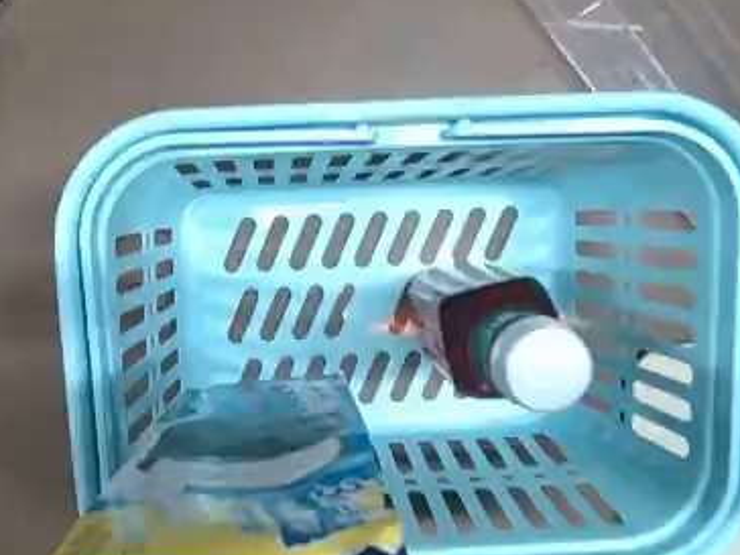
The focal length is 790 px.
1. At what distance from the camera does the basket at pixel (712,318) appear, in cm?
39.3
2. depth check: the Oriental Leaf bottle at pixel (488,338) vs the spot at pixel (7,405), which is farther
spot at pixel (7,405)
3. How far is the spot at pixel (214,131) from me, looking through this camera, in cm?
34.0
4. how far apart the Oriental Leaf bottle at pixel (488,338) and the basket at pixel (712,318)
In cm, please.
11.1
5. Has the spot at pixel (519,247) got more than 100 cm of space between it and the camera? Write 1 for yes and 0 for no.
0
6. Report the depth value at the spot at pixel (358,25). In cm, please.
51.9
